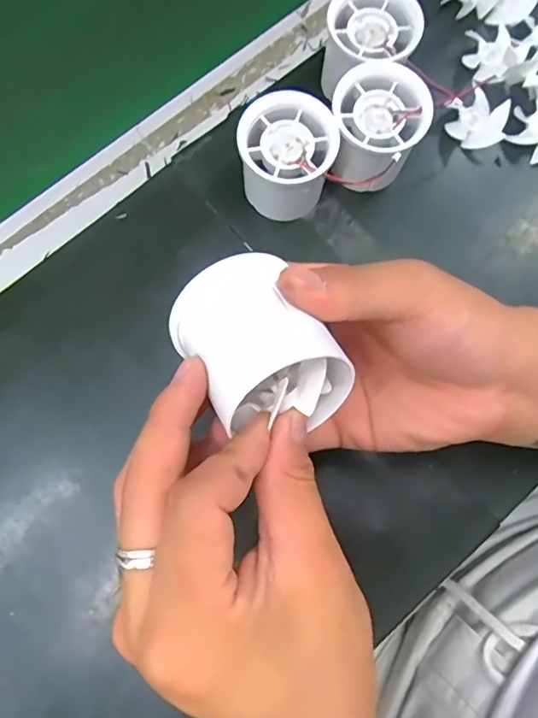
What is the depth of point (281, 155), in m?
0.29
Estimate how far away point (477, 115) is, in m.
0.34
